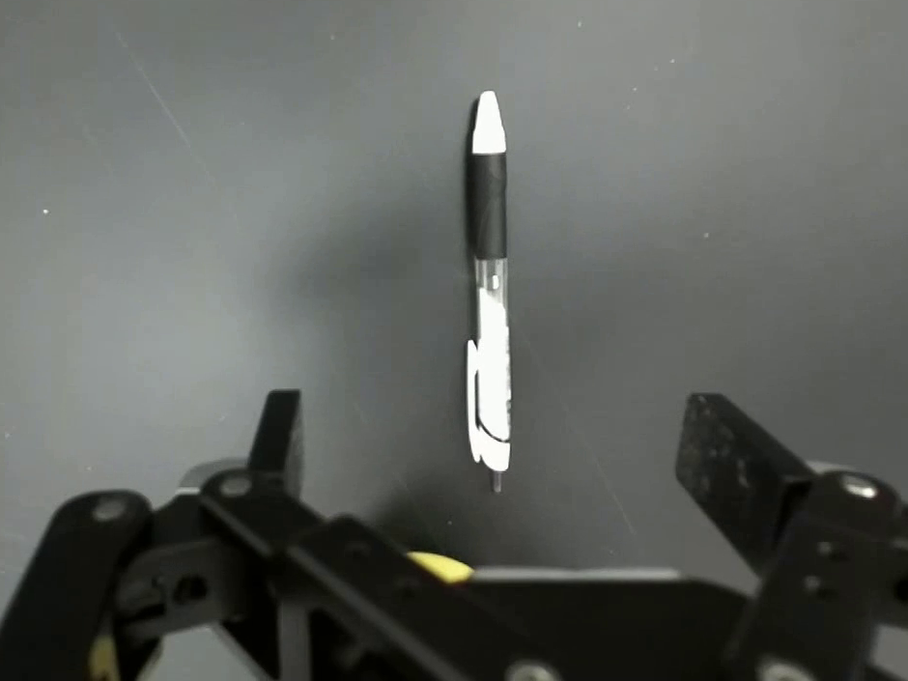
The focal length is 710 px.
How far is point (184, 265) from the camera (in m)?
0.249
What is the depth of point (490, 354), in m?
0.253
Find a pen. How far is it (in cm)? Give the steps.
Position in the image: (487, 162)
Edge pixels: (488, 91), (488, 468)
Apparent size = 468 - 91 = 377 px
Real size ≈ 13.3 cm
Depth = focal length * real size / apparent size = 710 * 13.3 / 377 = 25.0 cm
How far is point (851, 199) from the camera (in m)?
0.249
